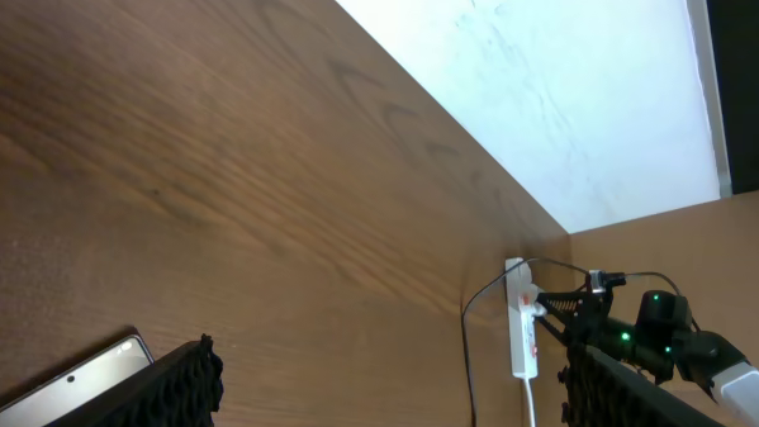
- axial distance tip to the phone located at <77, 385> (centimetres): 9.7
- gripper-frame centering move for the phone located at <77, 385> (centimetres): left 18.4; down 11.5
